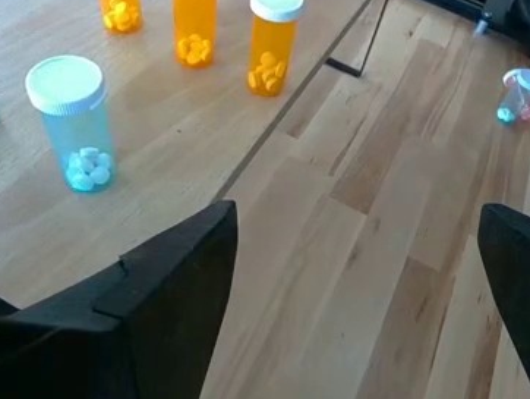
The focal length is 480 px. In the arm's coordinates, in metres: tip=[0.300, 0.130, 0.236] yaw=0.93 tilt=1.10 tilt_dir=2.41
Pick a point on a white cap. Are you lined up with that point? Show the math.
White cap: pixel (66, 90)
Spot straight below the gripper: below the image
Gap right in the image ≈ -0.102 m
Gap up in the image ≈ 0.073 m
Image right, in the arm's axes = (cos(yaw), sin(yaw)) = (cos(0.93), sin(0.93)) = (0.598, 0.802)
Image up, in the arm's axes = (-sin(yaw), cos(yaw)) = (-0.802, 0.598)
Move = gap right × image right + gap up × image up = -0.102 × (0.598, 0.802) + 0.073 × (-0.802, 0.598) = (-0.120, -0.038) m
Target = tip + move = (0.300, 0.130) + (-0.120, -0.038) = (0.180, 0.092) m
Length of the move = √((-0.120)² + (-0.038)²) = 0.126 m
Lined up (within 0.02 m)? 0.126 ≥ 0.02, so no
